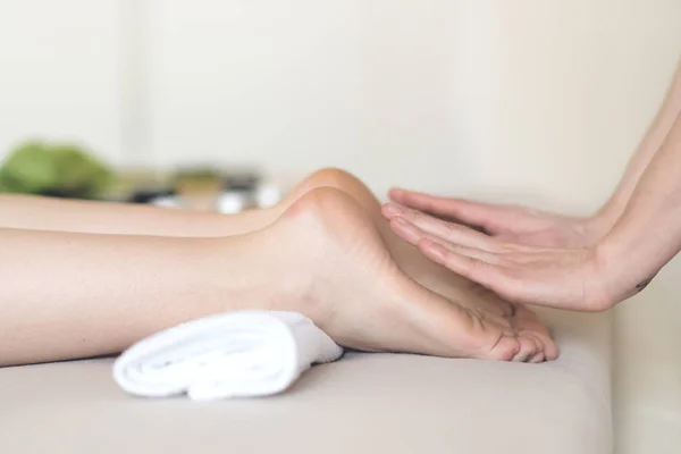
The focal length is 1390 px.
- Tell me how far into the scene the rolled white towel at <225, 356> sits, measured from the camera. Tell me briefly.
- Close to 1.003 m.
